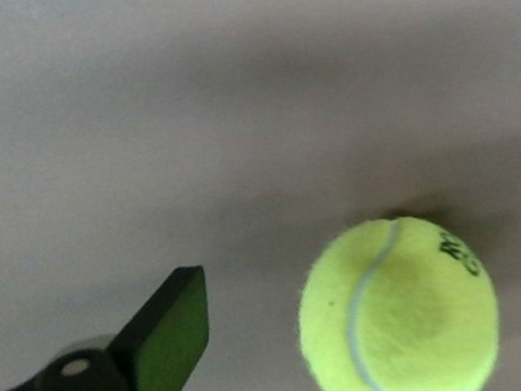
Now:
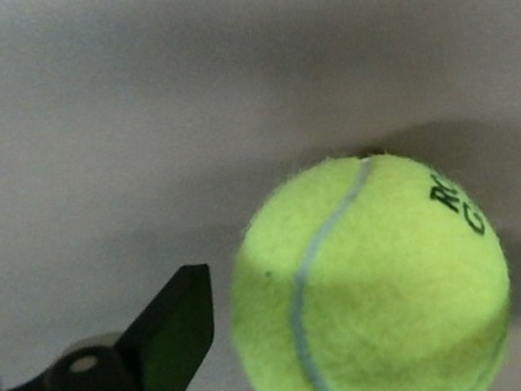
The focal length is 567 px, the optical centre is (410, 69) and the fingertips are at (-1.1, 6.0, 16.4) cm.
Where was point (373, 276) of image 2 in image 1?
[401, 305]
